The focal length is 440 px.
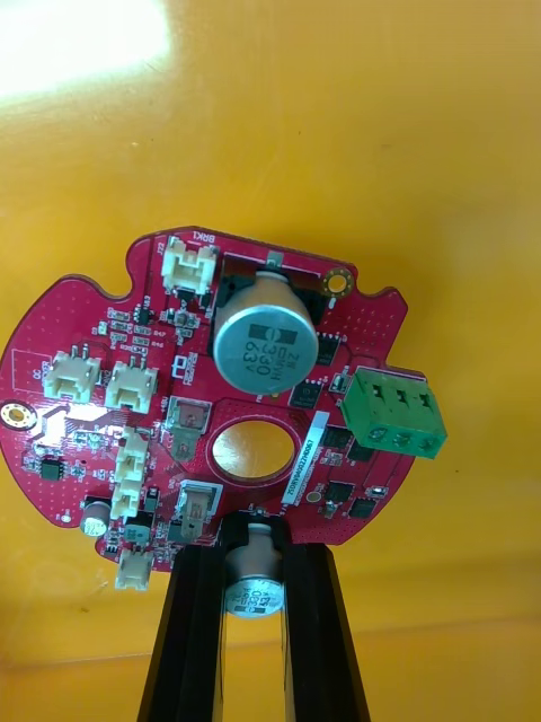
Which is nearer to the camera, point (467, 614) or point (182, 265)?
point (182, 265)

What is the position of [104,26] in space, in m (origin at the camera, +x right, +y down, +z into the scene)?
(-0.033, -0.069, 0.093)

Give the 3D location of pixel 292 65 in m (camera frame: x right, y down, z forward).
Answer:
(0.007, -0.063, 0.097)

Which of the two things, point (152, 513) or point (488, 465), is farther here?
point (488, 465)

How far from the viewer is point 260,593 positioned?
0.10 meters

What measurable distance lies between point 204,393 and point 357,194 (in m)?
0.06

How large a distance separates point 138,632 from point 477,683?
14.1cm

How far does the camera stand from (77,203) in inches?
4.31

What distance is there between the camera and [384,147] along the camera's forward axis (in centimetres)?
10.4

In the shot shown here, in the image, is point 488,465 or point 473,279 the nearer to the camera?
point 473,279

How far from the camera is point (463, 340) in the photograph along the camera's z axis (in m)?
0.13

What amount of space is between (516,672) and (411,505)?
0.09 meters

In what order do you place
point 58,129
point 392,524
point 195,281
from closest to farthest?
point 195,281, point 58,129, point 392,524

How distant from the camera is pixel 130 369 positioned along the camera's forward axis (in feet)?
0.30

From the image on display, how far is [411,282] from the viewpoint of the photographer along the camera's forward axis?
0.391ft

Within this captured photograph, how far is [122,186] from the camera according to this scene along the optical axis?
108 mm

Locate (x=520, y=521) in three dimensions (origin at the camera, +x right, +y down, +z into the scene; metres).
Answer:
(0.095, 0.062, 0.159)

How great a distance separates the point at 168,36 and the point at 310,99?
0.109 feet

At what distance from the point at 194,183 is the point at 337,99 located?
0.04 m

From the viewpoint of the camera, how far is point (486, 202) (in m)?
0.11

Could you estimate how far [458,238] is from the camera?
0.11m

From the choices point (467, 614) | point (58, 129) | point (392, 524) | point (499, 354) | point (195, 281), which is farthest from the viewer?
point (467, 614)
